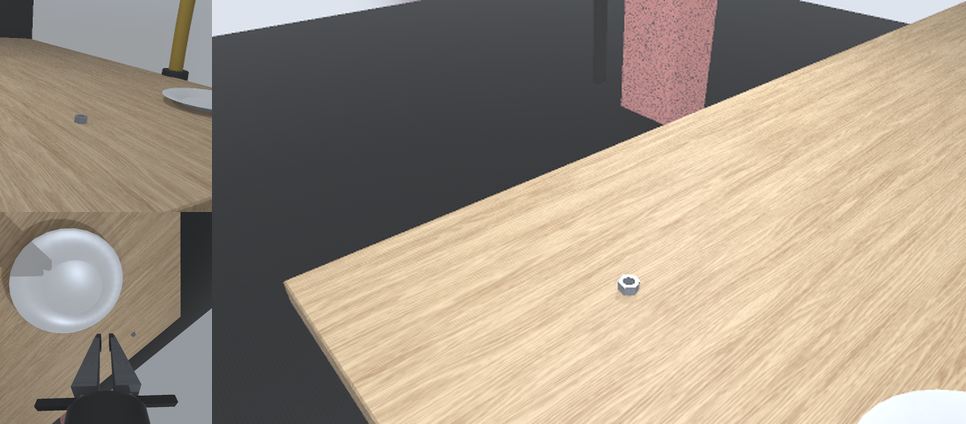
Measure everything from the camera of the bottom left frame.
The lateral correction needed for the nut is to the right.
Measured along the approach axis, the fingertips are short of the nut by 248 mm.
